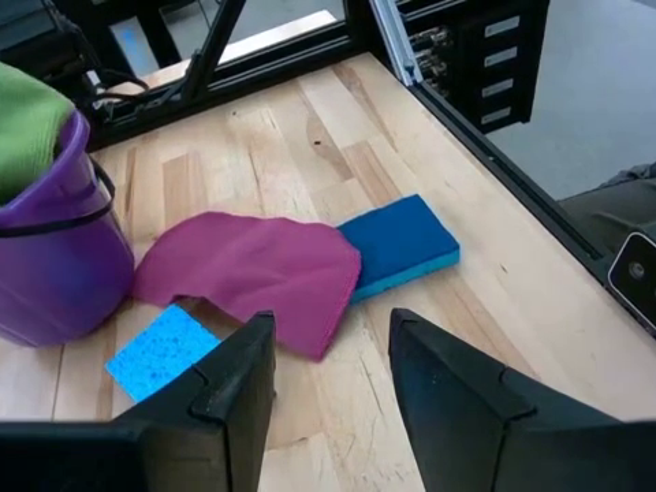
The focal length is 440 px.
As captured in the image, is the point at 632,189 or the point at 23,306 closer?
the point at 23,306

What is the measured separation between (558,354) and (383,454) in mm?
112

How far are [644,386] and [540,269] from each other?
3.34 inches

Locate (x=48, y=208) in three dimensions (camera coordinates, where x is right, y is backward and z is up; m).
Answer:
(-0.164, -0.246, 0.022)

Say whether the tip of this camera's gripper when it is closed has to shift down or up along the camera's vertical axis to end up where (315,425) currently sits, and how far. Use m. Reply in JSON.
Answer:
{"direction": "down", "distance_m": 0.083}

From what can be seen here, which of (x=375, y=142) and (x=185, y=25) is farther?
(x=185, y=25)

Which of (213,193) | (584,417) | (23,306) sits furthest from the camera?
(213,193)

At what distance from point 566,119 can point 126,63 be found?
4.795 ft

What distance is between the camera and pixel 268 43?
62.7 cm

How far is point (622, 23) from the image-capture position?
199.3 centimetres

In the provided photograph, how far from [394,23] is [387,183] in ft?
0.716

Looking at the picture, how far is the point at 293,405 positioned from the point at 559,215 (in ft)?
0.731

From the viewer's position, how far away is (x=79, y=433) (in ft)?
0.110

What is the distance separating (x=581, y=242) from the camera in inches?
11.82

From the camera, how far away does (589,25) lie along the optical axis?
203.9 cm

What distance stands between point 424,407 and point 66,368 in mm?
316

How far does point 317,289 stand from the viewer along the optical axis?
29.4 centimetres

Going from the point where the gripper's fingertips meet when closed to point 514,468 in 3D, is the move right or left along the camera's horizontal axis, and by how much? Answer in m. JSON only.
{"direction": "right", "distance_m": 0.023}

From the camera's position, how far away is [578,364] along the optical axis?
0.817 feet

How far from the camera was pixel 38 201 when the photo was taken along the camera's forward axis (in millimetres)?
239

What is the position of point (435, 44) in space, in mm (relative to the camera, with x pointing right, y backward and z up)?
(136, -579, 258)

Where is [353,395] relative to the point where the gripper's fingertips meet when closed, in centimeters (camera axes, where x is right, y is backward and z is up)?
(1.3, -15.0, -6.8)

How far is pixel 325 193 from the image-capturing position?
0.387 m

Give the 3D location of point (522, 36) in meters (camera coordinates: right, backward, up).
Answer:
(0.249, -0.589, 0.270)

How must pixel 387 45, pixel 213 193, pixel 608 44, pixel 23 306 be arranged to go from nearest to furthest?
pixel 23 306
pixel 213 193
pixel 387 45
pixel 608 44

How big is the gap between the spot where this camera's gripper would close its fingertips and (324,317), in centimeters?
17.7

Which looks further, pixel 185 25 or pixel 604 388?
pixel 185 25
